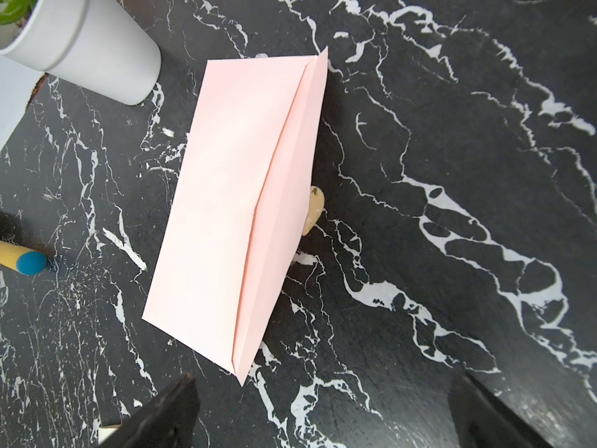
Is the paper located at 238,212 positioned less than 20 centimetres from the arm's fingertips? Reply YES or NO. YES
